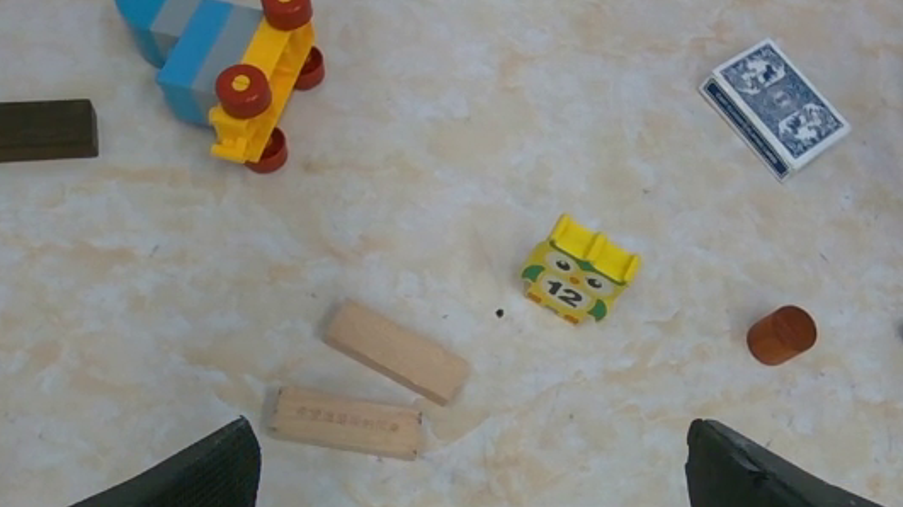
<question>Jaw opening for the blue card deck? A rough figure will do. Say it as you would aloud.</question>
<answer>eighty-eight millimetres</answer>
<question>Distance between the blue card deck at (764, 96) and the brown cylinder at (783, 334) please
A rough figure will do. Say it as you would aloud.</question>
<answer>one hundred eighty-three millimetres</answer>
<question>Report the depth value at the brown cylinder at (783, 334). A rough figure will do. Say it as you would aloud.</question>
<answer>four hundred twenty-eight millimetres</answer>
